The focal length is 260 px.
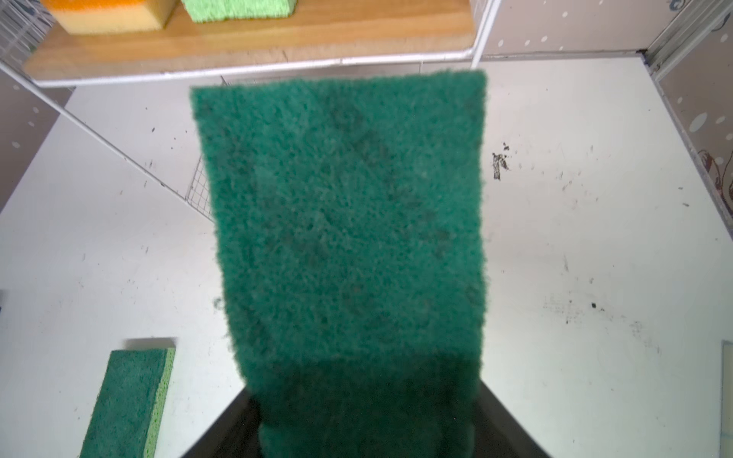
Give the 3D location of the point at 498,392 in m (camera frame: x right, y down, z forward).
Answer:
(0.153, 0.181, 0.297)

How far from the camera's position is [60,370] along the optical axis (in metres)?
0.334

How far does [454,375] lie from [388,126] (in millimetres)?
58

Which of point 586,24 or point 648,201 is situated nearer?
point 648,201

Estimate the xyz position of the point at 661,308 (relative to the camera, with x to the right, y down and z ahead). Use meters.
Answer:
(0.367, 0.097, 0.318)

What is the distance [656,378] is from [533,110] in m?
0.381

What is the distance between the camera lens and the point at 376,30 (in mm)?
152

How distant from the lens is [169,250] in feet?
1.267

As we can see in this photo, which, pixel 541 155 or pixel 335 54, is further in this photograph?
pixel 541 155

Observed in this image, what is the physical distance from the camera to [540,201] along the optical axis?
38.0 centimetres

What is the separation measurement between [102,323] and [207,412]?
0.650 feet

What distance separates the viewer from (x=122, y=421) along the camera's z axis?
0.953 feet

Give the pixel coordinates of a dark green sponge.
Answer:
[344, 221]

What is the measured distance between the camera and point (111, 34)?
174 millimetres

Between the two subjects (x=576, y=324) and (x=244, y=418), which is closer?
(x=244, y=418)

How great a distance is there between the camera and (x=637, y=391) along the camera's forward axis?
0.950 ft

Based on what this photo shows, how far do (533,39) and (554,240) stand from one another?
38.1cm

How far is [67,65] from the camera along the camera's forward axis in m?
0.169
